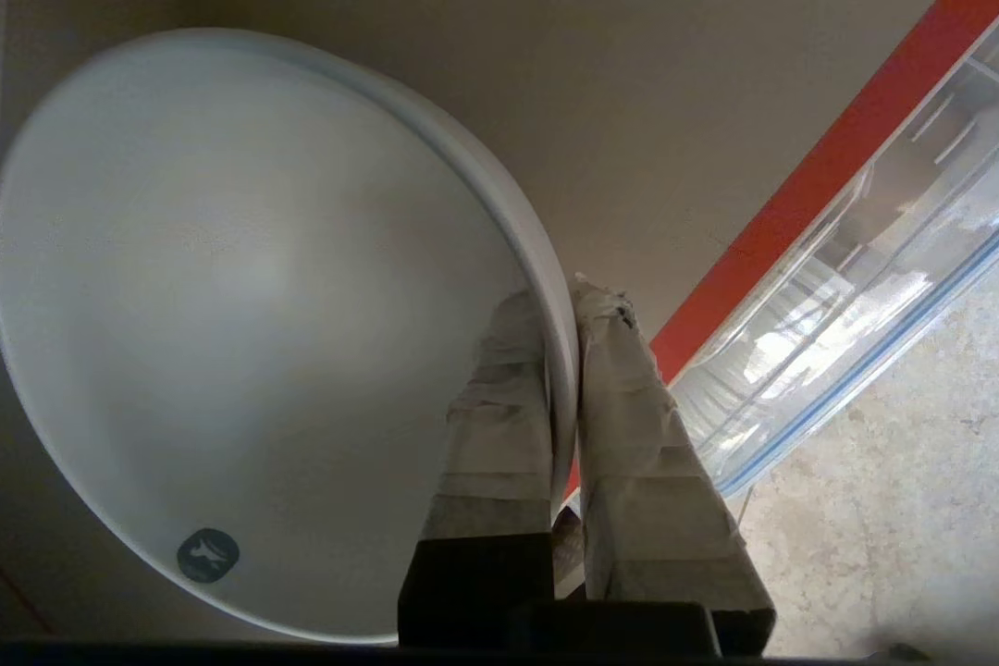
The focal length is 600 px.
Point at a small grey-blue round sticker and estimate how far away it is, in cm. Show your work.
Position in the image: (208, 551)
Edges: (188, 537), (225, 573)
Size in the image = sqrt((225 - 188)^2 + (573 - 537)^2) = 52 px
Physical size ≈ 1.2 cm
Distance = focal length * physical size / size in the image = 600 * 1.2 / 52 = 13.8 cm
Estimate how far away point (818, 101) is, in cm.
11.5
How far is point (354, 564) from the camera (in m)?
0.141
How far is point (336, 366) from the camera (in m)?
0.155
